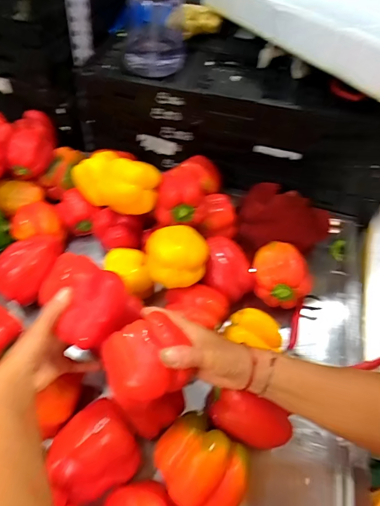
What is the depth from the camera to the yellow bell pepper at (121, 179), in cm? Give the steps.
Opposite edges: (72, 170), (157, 194)
Real size across the line of sight ≈ 14.8 cm
Size in the image = sqrt((157 - 72)^2 + (194 - 170)^2) = 88 px
Focal length ≈ 330 px
Distance = focal length * real size / size in the image = 330 * 14.8 / 88 = 55.5 cm
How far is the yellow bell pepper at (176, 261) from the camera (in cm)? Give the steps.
Opposite edges: (144, 252), (209, 252)
Real size across the line of sight ≈ 9.5 cm
Size in the image = 209 - 144 = 65 px
Distance = focal length * real size / size in the image = 330 * 9.5 / 65 = 48.2 cm
